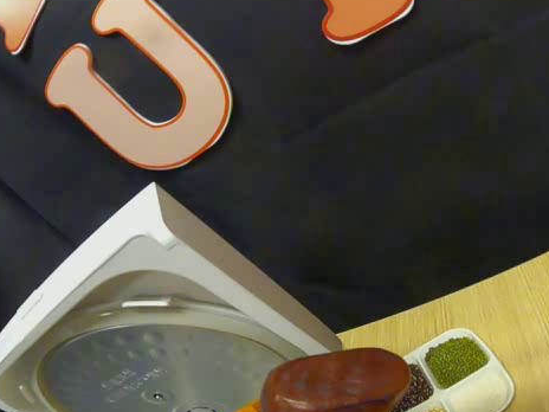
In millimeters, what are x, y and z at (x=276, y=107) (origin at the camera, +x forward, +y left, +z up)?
(451, -1, 137)

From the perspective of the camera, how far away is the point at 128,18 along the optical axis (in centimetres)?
40.5

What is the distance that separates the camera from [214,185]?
1.708ft

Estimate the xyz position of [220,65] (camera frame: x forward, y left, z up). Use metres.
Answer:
(0.433, 0.067, 0.195)

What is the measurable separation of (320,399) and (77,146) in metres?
0.543

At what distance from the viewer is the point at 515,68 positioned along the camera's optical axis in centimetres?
36.3

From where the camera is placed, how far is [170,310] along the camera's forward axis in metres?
0.159

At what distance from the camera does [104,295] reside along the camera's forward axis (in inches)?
5.90

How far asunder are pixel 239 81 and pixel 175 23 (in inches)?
4.70

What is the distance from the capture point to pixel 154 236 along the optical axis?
129 millimetres

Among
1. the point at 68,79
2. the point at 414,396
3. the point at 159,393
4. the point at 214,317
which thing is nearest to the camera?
the point at 214,317

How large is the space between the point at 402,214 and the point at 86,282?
0.446 metres

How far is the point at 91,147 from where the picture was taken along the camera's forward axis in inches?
19.63

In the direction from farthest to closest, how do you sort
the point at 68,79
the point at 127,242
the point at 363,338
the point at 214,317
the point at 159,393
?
the point at 363,338
the point at 68,79
the point at 159,393
the point at 214,317
the point at 127,242

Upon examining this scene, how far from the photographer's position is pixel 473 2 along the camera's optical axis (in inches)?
13.02

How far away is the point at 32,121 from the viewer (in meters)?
0.482

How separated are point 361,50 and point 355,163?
0.534 ft

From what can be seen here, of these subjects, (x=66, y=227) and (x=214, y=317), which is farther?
(x=66, y=227)

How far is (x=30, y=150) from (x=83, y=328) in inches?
19.03

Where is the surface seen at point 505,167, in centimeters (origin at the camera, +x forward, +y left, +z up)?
(43.9, -30.8, 6.3)

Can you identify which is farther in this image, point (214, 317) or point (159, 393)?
point (159, 393)

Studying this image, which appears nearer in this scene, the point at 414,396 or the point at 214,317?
the point at 214,317

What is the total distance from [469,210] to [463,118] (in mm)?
150
